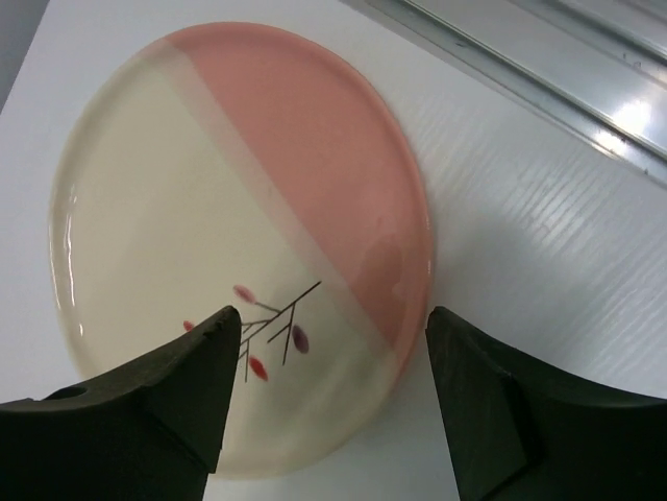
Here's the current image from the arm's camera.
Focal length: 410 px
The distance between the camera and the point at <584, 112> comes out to 15.0 centimetres.
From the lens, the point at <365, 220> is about 17.3 centimetres away.
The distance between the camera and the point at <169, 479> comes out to 8.5 centimetres.
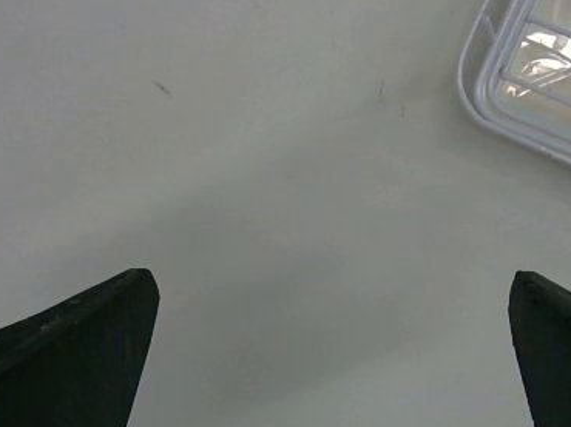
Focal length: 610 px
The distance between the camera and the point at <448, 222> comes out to 33.9 centimetres.
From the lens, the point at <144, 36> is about 38.0 centimetres away.
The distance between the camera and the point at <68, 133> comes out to 40.2 centimetres.
